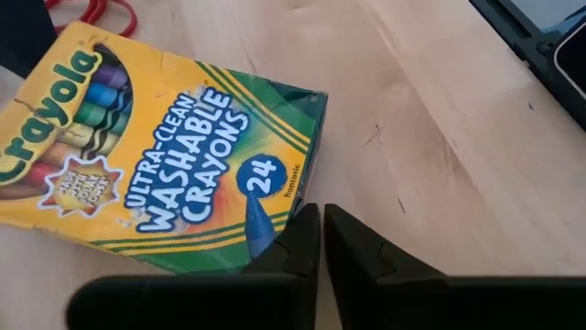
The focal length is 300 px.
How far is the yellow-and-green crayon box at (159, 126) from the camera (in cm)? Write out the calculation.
True size ≈ 6.7 cm
Endpoints: (123, 254), (180, 56)
Apparent size = √((180 − 123)² + (254 − 56)²) = 206 px
Distance from the camera = focal length × true size / apparent size = 300 × 6.7 / 206 = 9.8 cm
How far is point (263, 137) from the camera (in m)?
0.09
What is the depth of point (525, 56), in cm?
13.1
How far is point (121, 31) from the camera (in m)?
0.15
